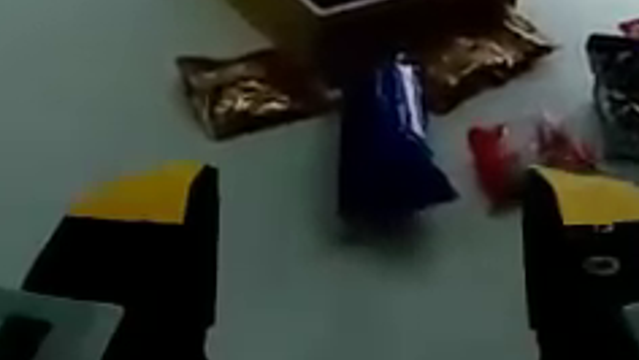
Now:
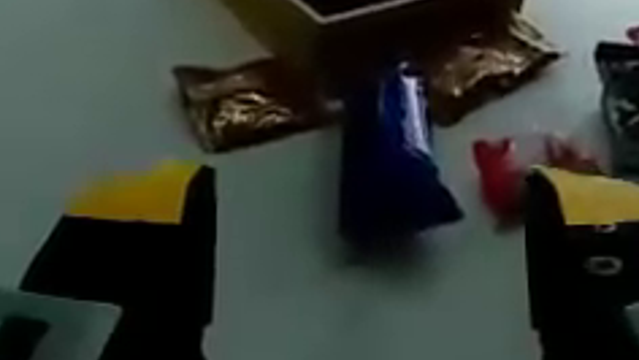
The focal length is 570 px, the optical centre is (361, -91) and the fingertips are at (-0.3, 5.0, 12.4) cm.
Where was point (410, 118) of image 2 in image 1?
[406, 104]
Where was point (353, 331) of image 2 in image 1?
[353, 313]
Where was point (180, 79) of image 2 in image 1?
[183, 69]
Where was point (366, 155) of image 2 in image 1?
[364, 140]
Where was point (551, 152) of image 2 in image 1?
[542, 138]
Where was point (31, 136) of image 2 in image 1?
[38, 127]
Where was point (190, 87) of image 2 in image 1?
[193, 76]
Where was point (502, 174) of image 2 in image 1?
[495, 159]
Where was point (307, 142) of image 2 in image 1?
[307, 128]
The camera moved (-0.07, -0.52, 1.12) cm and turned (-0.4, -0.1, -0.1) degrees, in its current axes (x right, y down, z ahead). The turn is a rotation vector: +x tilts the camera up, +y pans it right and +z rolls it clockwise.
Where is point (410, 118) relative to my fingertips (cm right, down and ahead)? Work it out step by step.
In image 1: (406, 104)
Lens distortion: too large to triangulate
Estimated depth ≈ 24.3 cm
Right of the camera ≈ 2.2 cm
Down from the camera ≈ 9.4 cm
Offset = (right, down, depth) − fingertips = (2.2, 9.4, 24.3) − (-0.3, 5.0, 12.4) = (2.5, 4.4, 11.9) cm
Between the fingers? no
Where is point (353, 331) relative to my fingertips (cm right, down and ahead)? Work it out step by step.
In image 1: (353, 313)
Lens distortion: too large to triangulate
Estimated depth ≈ 17.2 cm
Right of the camera ≈ -0.3 cm
Down from the camera ≈ 16.0 cm
Offset = (right, down, depth) − fingertips = (-0.3, 16.0, 17.2) − (-0.3, 5.0, 12.4) = (0.0, 11.0, 4.8) cm
Between the fingers? no
